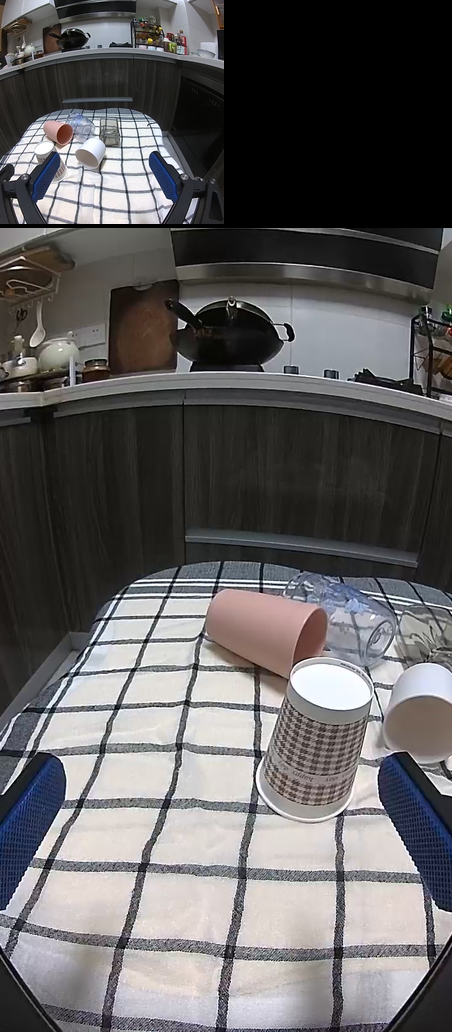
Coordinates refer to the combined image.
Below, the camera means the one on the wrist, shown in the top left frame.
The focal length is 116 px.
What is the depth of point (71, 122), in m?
0.399
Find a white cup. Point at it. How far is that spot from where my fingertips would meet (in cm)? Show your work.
Where the fingertips would meet: pixel (105, 152), depth ≈ 12.9 cm
White cup: pixel (91, 153), depth ≈ 25.8 cm
Ahead = object depth - fingertip depth = 25.8 - 12.9 = 12.9 cm
Right of the fingertips ≈ -3.2 cm
Down from the fingertips ≈ 4.0 cm
Distance = √(ahead² + right² + down²) = √(12.9² + (-3.2)² + 4.0²) = 13.9 cm
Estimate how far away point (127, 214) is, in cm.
17.2
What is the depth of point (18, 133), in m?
0.802
